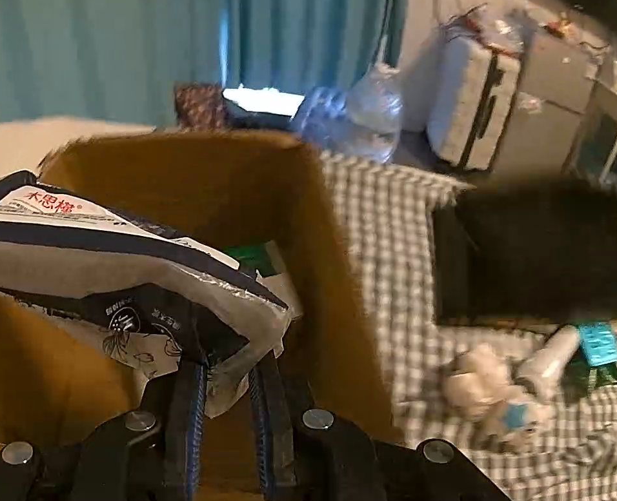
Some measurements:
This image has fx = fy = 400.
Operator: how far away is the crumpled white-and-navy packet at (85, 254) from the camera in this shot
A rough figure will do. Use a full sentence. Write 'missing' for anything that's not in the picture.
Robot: The distance from the camera to the crumpled white-and-navy packet at (85, 254) comes out to 8 centimetres.
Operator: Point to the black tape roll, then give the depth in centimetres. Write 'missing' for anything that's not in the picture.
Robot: missing
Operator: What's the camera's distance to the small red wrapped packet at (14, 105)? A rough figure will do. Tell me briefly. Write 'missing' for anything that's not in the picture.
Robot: missing
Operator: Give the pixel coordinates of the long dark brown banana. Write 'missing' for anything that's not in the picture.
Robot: missing
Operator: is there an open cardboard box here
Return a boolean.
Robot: True
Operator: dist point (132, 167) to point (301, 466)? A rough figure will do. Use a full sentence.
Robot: The vector from point (132, 167) to point (301, 466) has a length of 31 centimetres.
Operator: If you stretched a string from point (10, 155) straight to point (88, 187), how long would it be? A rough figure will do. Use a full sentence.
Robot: A string stretched from point (10, 155) to point (88, 187) would measure 30 centimetres.
